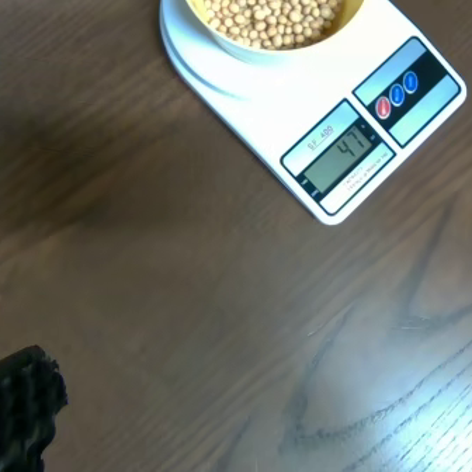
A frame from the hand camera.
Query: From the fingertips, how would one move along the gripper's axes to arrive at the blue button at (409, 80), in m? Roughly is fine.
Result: 0.10 m to the right, 0.02 m up and 0.28 m forward
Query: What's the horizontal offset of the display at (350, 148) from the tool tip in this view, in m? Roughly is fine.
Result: 0.05 m to the right
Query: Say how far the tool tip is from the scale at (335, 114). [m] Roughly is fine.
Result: around 0.26 m
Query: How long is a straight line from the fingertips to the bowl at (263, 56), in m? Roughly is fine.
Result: around 0.23 m
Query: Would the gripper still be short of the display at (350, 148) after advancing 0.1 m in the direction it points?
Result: yes
